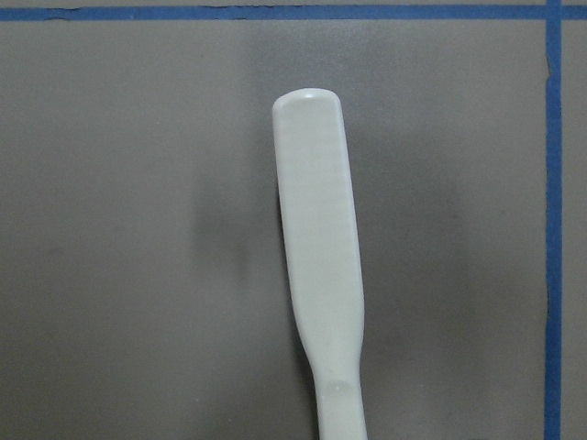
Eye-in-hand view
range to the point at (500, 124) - 27.9 cm
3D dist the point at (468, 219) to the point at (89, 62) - 28.4 cm
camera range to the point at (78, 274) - 29.4 cm
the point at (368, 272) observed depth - 27.9 cm
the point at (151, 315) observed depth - 28.8 cm
